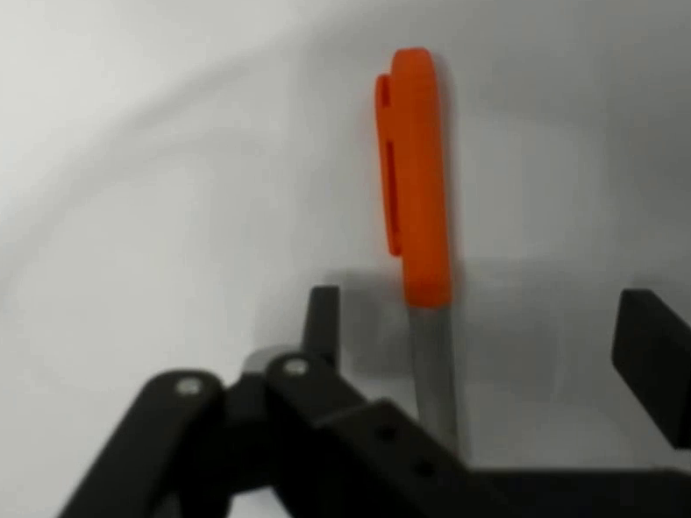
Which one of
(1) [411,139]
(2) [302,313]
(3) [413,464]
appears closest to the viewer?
(3) [413,464]

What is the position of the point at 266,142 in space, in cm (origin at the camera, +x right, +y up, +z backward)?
(-1.9, 2.9, -15.8)

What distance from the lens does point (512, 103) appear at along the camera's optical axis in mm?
157

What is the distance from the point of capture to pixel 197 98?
156mm

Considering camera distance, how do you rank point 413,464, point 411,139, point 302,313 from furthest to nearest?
point 302,313, point 411,139, point 413,464

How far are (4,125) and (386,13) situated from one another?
0.314 feet

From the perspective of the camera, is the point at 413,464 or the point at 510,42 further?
the point at 510,42

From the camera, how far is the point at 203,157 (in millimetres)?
159

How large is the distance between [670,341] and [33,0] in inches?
6.32

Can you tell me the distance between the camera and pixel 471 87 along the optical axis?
0.15 meters

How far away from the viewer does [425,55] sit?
0.483 ft

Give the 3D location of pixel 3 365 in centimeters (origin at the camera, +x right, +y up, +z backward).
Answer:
(-9.1, -2.8, -17.3)

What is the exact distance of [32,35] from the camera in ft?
0.50

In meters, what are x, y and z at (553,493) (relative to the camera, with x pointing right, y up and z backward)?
(0.029, -0.033, -0.091)

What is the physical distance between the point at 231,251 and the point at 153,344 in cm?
3.3

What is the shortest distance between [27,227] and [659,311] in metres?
0.15

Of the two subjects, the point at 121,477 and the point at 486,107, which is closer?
the point at 121,477

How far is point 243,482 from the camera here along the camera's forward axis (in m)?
0.12

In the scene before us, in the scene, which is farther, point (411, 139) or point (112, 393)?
point (112, 393)

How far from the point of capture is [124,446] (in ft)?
0.32

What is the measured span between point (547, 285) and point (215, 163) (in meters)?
0.09

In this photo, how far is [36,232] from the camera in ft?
0.54

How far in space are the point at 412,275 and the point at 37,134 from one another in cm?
9.8
